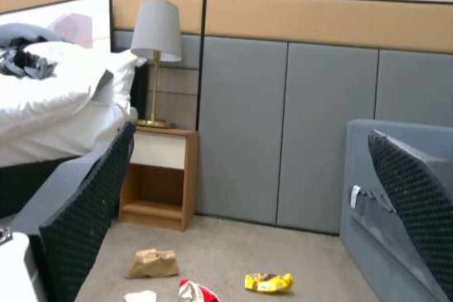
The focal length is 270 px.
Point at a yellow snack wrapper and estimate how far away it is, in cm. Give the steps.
Pixel: (258, 282)
Edges: (244, 282), (292, 283)
Size in the image = √((292 − 244)² + (283 − 282)²) = 48 px
True size ≈ 19.0 cm
Depth = focal length × true size ÷ size in the image = 270 × 19.0 ÷ 48 = 106.9 cm
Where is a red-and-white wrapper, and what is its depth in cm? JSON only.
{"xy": [193, 295], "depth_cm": 95.3}
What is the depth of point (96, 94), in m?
1.535
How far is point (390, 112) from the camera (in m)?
1.729
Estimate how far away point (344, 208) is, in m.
1.646
